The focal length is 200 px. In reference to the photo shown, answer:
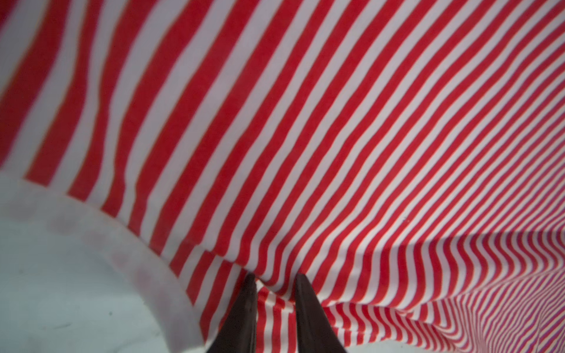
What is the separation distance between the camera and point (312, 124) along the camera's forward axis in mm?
77

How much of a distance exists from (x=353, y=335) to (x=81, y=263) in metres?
0.141

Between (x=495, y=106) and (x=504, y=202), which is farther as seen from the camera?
(x=504, y=202)

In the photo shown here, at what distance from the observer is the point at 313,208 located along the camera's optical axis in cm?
9.0

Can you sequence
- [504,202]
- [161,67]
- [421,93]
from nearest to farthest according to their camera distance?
[161,67] → [421,93] → [504,202]

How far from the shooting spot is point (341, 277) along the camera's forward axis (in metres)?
0.106

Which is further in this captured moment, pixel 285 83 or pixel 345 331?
pixel 345 331

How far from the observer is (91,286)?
79 millimetres

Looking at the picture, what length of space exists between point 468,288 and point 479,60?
115mm

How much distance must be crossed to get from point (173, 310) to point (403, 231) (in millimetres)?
117

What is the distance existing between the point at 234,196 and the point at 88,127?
0.051 metres

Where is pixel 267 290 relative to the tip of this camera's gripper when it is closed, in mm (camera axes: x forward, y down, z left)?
(4, 3, 4)

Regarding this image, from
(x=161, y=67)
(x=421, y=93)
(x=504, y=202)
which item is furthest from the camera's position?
(x=504, y=202)

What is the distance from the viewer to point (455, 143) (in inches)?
3.64

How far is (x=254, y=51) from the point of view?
0.064 meters

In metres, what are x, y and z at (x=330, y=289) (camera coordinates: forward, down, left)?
(0.105, 0.057, -0.028)

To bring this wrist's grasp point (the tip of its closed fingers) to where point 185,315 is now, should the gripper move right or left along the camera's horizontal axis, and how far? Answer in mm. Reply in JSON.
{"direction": "left", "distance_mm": 40}

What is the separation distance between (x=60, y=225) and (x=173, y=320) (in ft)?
0.180

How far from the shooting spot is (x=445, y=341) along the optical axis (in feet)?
0.460

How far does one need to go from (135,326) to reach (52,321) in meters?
0.030

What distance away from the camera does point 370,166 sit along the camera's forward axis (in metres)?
0.089

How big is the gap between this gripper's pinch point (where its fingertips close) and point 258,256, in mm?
18

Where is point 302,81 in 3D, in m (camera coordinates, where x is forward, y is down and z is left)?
(0.071, -0.031, -0.009)

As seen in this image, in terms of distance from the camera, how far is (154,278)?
0.269 ft

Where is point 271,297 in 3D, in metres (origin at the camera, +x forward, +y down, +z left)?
(0.101, 0.059, 0.003)

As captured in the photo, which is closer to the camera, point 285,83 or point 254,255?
point 285,83

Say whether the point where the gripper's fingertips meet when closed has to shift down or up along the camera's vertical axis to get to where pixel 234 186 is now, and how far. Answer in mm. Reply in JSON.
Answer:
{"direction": "up", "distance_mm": 46}
